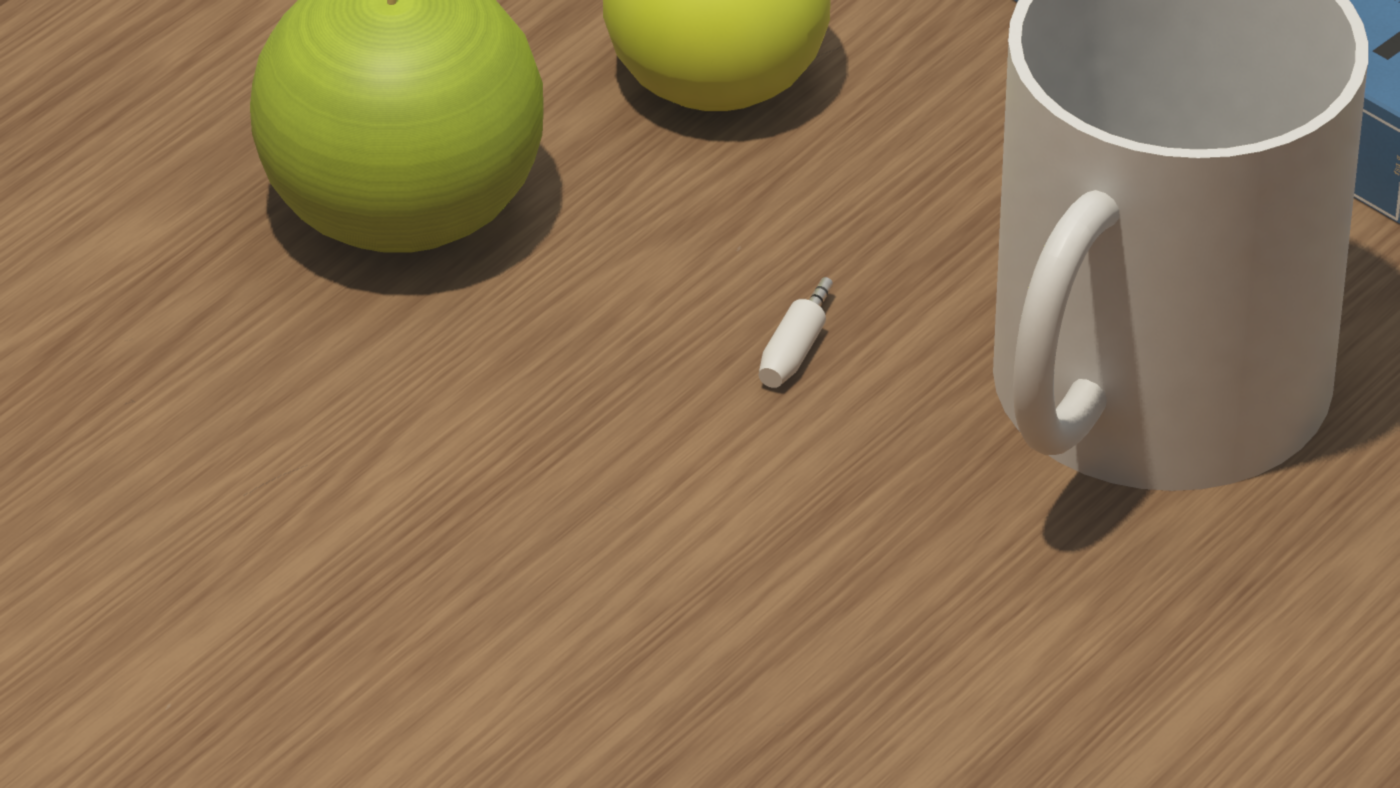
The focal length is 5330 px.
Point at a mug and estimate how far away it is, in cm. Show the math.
Location: (1175, 250)
Opposite edges: (1000, 233), (1347, 249)
Span in the image = √((1347 - 1000)² + (249 - 233)²) = 347 px
Actual span ≈ 8.6 cm
Distance = focal length · actual span / span in the image = 5330 · 8.6 / 347 = 132.1 cm
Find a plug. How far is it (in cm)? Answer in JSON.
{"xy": [794, 337], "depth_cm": 137.4}
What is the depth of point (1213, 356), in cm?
131.5
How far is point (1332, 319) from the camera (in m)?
1.339
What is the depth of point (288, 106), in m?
1.374
